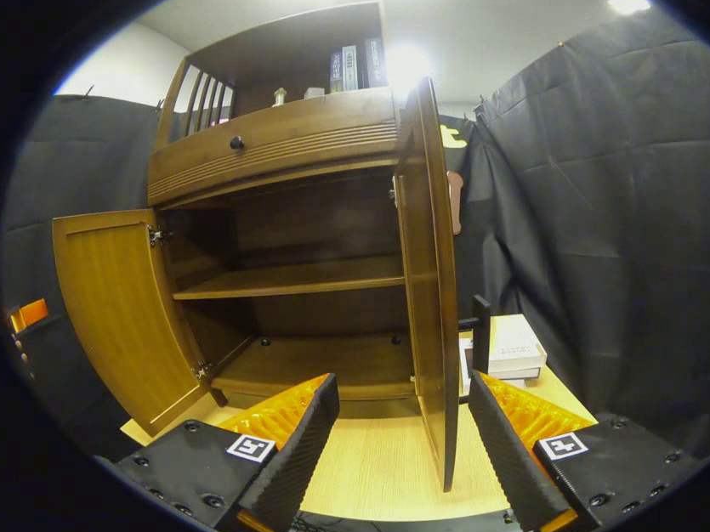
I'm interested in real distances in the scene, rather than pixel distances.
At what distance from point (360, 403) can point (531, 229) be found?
1.000 meters

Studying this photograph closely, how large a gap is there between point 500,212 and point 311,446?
1293 millimetres

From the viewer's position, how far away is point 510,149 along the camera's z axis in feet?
3.240

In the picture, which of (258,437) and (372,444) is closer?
(258,437)

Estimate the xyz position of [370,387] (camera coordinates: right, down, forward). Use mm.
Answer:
(23, 289, 517)

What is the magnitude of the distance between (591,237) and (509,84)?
0.902 meters

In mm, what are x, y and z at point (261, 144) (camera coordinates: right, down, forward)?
(-171, -233, 409)

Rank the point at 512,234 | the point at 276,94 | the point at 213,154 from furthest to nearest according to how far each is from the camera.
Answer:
the point at 512,234 > the point at 276,94 > the point at 213,154

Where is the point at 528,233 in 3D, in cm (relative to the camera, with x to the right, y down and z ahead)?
(74.8, -16.5, 99.9)

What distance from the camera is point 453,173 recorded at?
1099mm

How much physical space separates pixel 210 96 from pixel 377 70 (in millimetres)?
491

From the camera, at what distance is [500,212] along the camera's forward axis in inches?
43.97

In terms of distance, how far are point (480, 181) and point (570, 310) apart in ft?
2.684

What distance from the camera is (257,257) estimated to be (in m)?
0.753

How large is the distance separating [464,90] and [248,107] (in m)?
1.345

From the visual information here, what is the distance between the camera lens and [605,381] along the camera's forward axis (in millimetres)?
513

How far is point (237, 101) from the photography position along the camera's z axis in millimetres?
635

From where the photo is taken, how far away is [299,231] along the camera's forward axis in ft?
2.338

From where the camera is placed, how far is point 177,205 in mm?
466

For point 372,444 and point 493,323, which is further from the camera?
point 493,323

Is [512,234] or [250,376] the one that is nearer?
[250,376]

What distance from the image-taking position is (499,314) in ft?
3.666

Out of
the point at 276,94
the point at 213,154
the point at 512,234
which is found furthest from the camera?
the point at 512,234
